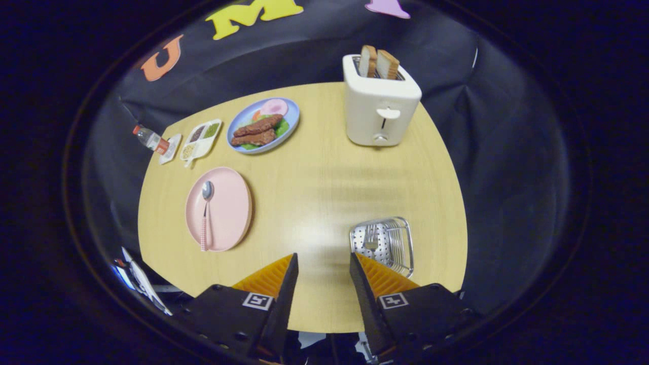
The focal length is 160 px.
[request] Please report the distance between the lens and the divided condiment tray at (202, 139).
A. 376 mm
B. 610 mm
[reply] A.
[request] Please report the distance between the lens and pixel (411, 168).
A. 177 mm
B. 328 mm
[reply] B.
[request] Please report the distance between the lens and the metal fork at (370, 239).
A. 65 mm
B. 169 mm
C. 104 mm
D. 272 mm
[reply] D.
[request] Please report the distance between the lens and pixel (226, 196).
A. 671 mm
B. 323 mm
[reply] B.
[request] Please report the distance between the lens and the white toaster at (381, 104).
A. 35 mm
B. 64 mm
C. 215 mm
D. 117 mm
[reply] C.
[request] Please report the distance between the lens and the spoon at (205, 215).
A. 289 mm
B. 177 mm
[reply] A.
